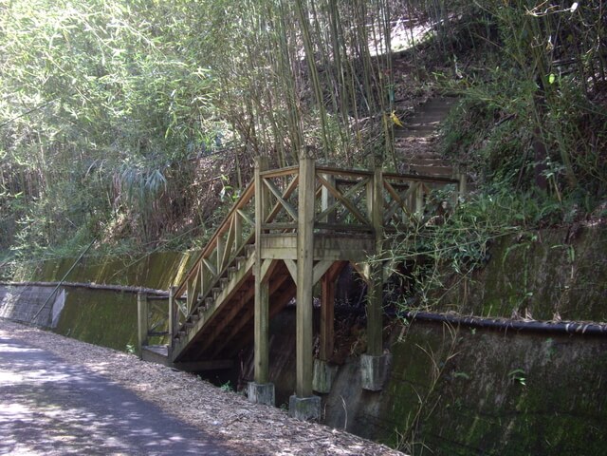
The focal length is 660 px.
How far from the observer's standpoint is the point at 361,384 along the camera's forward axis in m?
6.45

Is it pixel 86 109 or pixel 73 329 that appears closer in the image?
pixel 86 109

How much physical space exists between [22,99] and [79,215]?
16.0ft

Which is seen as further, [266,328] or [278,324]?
[278,324]

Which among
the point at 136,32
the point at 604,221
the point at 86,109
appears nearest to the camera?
the point at 604,221

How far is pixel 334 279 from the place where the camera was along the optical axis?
711 centimetres

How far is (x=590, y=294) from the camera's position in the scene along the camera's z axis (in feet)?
16.2

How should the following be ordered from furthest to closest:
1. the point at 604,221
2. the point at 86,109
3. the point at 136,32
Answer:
the point at 86,109 → the point at 136,32 → the point at 604,221

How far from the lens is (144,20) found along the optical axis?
10.2 m

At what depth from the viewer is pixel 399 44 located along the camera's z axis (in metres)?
13.3

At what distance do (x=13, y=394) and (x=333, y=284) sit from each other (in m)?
3.48

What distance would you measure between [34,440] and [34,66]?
744 cm

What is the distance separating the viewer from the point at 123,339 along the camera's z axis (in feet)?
39.2

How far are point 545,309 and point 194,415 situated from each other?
3269 millimetres

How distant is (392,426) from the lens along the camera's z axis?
586 centimetres

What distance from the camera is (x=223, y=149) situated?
11.7 m

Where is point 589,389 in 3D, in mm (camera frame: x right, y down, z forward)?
(1956, 1100, 4500)

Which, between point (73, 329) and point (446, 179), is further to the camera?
point (73, 329)

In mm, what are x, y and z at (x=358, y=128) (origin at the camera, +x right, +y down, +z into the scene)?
(730, -1326, 8805)

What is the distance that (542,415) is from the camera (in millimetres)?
4676

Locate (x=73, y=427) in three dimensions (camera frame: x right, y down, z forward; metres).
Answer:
(-1.91, 1.66, 5.46)

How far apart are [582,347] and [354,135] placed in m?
5.56

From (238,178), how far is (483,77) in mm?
4222
